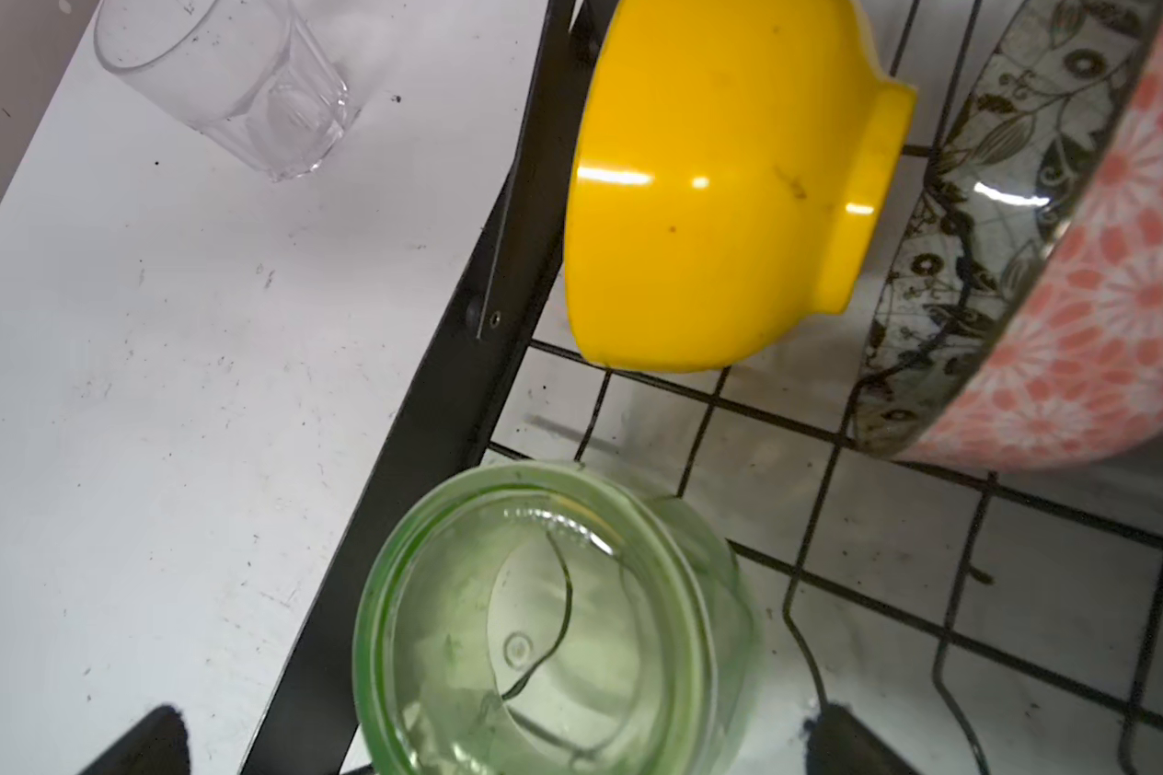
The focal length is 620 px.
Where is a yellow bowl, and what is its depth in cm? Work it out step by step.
Position in the image: (749, 117)
Edge pixels: (584, 115), (879, 213)
Apparent size = sqrt((879 - 584)**2 + (213 - 115)**2) = 311 px
Physical size ~ 6.6 cm
Distance = focal length * physical size / apparent size = 620 * 6.6 / 311 = 13.2 cm
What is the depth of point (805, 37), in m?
0.12
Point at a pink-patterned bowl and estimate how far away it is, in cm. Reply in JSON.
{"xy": [1154, 174], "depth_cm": 8.7}
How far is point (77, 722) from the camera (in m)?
0.28
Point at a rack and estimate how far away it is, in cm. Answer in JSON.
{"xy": [1141, 707], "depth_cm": 15.1}
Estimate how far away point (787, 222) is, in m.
0.13
